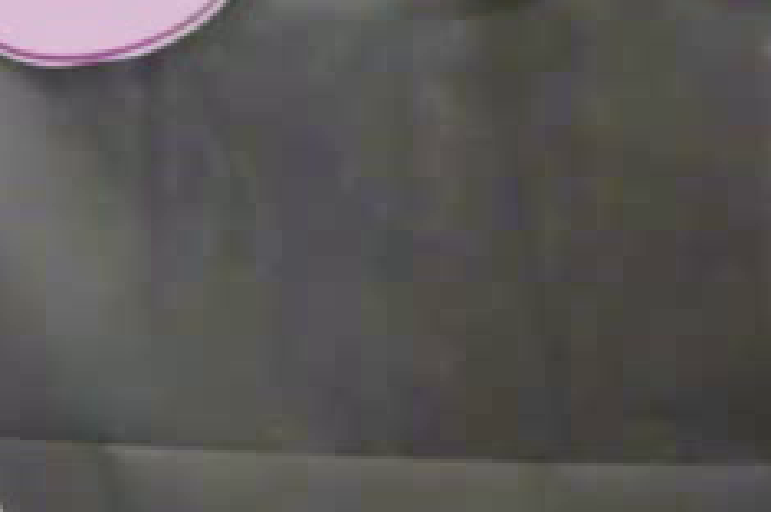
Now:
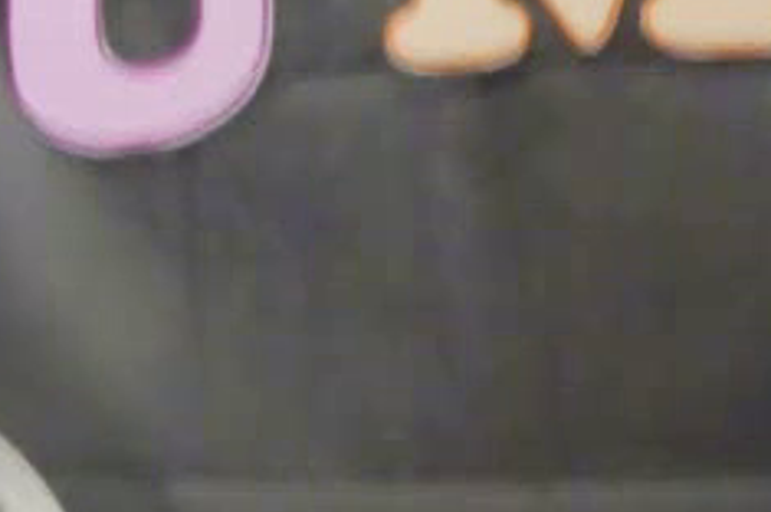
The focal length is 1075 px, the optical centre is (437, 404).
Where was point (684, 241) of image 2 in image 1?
[716, 190]
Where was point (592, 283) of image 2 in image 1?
[609, 234]
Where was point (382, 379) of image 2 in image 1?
[362, 335]
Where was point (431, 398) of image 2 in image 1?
[418, 360]
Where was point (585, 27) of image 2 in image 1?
out of view
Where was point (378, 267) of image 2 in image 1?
[364, 207]
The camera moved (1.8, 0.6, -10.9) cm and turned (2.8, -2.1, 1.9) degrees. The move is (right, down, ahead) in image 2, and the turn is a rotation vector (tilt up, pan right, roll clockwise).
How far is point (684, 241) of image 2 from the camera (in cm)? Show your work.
In image 1: (716, 190)
Lens distortion: too large to triangulate
Depth by eye ~ 78.9 cm
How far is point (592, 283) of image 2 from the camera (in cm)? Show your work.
In image 1: (609, 234)
Lens distortion: too large to triangulate
Depth by eye ~ 80.3 cm
